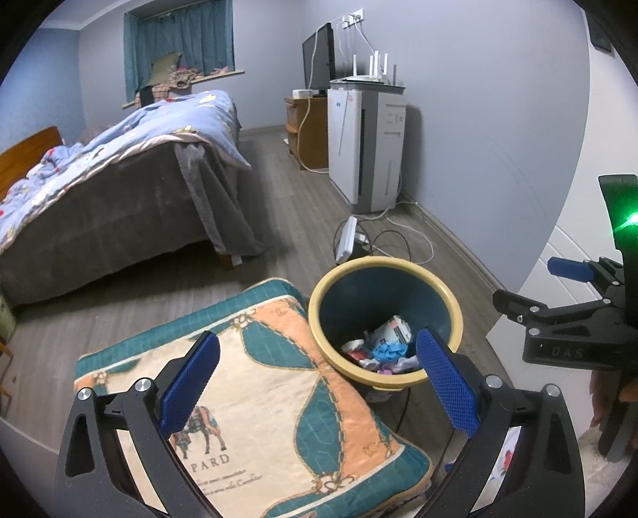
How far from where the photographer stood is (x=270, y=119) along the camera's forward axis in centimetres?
269.2

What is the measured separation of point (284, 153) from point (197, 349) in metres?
2.087

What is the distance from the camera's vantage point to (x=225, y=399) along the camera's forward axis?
0.300 metres

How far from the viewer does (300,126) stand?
53.68 inches

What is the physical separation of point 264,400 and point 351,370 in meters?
0.129

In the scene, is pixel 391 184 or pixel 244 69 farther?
pixel 244 69

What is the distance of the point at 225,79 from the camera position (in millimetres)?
2185

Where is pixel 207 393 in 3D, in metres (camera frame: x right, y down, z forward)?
(-0.170, 0.197, 0.305)

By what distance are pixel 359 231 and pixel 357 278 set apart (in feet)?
1.798

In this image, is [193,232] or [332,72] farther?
[332,72]

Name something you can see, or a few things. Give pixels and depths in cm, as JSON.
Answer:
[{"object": "trash bin", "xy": [339, 275], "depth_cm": 45.0}, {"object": "patterned cushion", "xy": [255, 403], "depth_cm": 29.7}]

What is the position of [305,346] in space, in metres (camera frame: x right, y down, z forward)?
(-0.022, 0.127, 0.359)

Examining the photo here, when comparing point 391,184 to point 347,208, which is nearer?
point 391,184

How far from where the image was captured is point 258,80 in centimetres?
230.5

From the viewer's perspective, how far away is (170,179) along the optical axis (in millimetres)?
600

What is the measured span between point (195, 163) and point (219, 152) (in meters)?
0.103

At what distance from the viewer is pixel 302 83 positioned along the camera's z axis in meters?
2.443

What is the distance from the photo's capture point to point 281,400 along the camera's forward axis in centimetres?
29.9
